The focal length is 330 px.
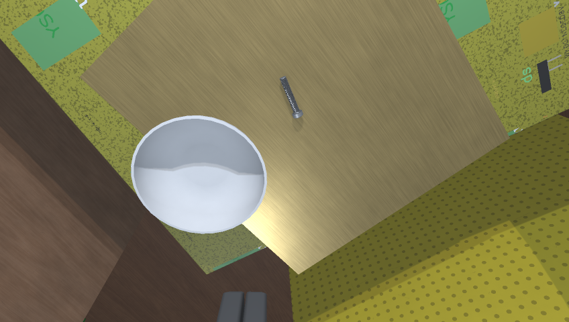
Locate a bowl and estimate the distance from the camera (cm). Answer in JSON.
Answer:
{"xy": [198, 174], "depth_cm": 41.3}

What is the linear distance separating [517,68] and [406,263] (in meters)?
0.492

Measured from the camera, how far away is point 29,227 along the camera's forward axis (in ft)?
1.862

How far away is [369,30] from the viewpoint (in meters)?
0.353

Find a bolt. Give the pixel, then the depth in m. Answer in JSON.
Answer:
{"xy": [291, 98], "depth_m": 0.372}

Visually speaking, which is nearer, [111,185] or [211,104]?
[211,104]

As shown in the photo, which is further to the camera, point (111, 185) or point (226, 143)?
point (111, 185)

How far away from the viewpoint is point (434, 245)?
73.9 centimetres

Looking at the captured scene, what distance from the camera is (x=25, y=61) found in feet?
1.146

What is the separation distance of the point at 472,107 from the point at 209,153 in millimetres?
325

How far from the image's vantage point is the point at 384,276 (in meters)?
0.737

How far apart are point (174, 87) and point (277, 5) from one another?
0.144 metres

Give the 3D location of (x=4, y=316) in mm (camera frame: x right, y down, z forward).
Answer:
(-404, 224, 473)

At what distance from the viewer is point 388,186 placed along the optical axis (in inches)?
17.31

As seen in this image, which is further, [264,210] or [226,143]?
[264,210]

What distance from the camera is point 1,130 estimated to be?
60.3 cm

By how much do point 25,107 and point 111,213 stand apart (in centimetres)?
28.1

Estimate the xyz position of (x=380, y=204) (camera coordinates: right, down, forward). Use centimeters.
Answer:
(13.3, 6.0, 45.2)

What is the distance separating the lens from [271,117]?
390 mm
